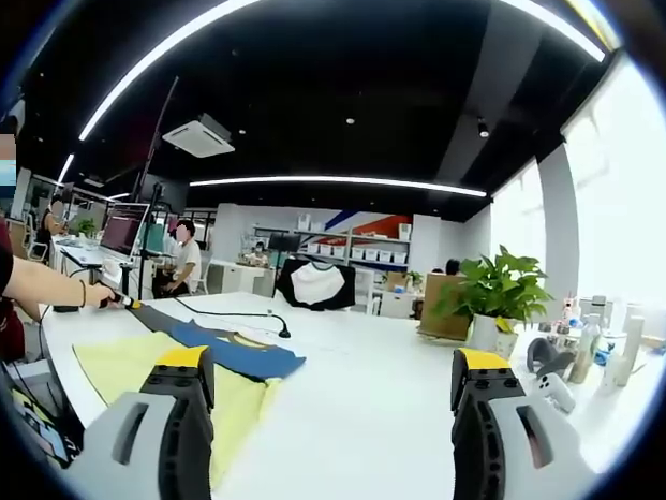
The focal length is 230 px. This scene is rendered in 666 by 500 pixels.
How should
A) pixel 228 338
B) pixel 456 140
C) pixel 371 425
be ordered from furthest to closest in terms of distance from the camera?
pixel 456 140, pixel 228 338, pixel 371 425

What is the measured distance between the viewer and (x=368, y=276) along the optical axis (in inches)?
94.66

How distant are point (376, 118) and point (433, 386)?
2.83 meters

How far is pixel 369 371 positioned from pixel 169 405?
0.49m

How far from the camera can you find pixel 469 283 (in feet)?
2.11

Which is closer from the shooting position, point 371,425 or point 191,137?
point 371,425

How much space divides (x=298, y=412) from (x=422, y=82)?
2.50 metres

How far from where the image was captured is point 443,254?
16.209 feet

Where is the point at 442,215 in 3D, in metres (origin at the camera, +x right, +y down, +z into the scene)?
(2.716, -0.865, 5.113)

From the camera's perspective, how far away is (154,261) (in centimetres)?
191.2

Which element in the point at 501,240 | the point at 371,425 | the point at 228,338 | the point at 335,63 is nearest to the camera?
the point at 371,425

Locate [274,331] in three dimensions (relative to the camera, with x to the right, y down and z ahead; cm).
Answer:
(-19.0, 26.1, 67.9)

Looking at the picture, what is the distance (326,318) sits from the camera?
98.6cm

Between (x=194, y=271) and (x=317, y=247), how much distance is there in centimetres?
356.9

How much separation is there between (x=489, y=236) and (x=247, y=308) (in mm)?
4351

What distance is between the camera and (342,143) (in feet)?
10.33

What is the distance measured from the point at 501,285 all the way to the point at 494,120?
94.82 inches

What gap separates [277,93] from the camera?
212.6 cm

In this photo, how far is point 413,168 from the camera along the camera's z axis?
3548 mm

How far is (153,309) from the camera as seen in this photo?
0.55 metres

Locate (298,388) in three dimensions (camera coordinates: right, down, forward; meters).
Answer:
(-0.062, 0.252, 0.351)

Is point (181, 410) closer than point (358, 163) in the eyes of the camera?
Yes

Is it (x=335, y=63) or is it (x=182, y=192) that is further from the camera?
(x=182, y=192)
